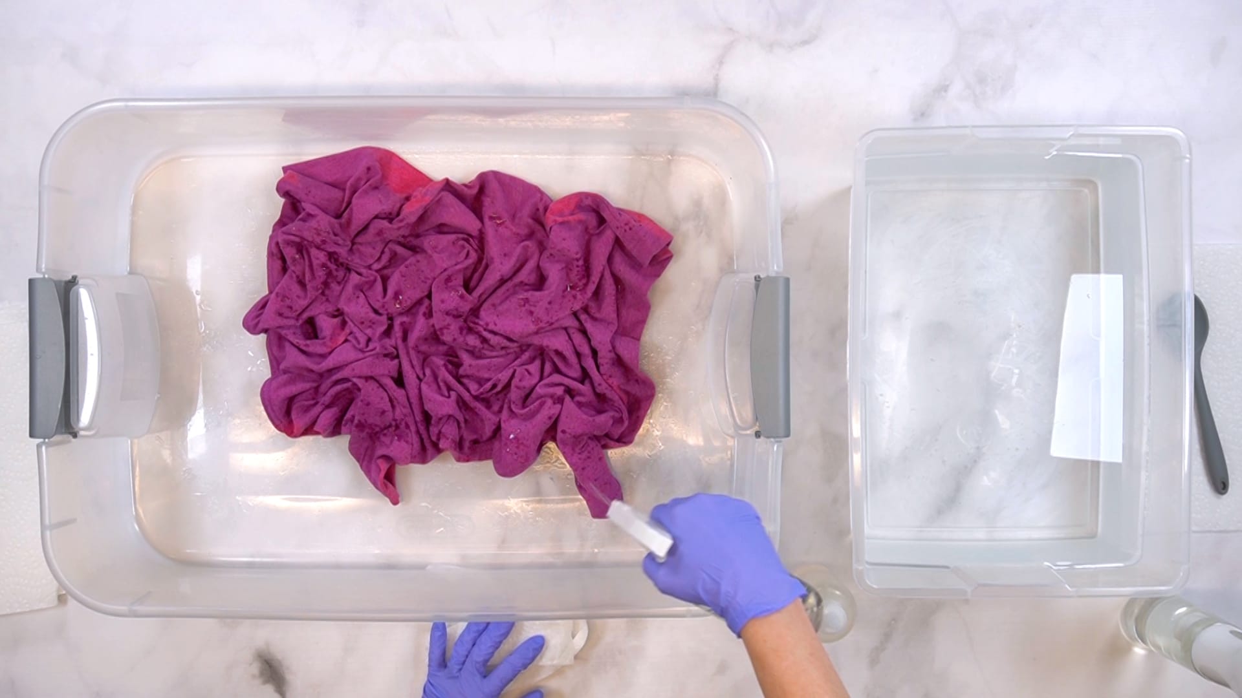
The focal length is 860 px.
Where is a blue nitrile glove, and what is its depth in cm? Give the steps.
Pixel: (722, 559)
Edge pixels: (654, 508), (784, 606)
Apparent span = sqrt((784 - 654)**2 + (606 - 508)**2) = 163 px
Real span ~ 13.4 cm
Depth = focal length * real span / apparent span = 860 * 13.4 / 163 = 70.7 cm
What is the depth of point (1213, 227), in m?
0.866
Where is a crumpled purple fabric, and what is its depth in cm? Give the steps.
Pixel: (455, 319)
Edge pixels: (268, 278), (637, 357)
Apparent span = sqrt((637 - 268)**2 + (357 - 278)**2) = 377 px
Real span ~ 36.6 cm
Depth = focal length * real span / apparent span = 860 * 36.6 / 377 = 83.5 cm
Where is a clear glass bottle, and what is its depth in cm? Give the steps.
Pixel: (826, 602)
Edge pixels: (808, 565), (842, 636)
Apparent span = sqrt((842 - 808)**2 + (636 - 565)**2) = 79 px
Real span ~ 7.5 cm
Depth = focal length * real span / apparent span = 860 * 7.5 / 79 = 81.6 cm
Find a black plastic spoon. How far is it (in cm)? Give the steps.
Pixel: (1205, 408)
Edge pixels: (1195, 296), (1217, 492)
Apparent span = sqrt((1217 - 1195)**2 + (492 - 296)**2) = 197 px
Real span ~ 19.2 cm
Depth = focal length * real span / apparent span = 860 * 19.2 / 197 = 83.8 cm
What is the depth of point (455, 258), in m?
0.836
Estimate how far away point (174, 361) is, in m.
0.891
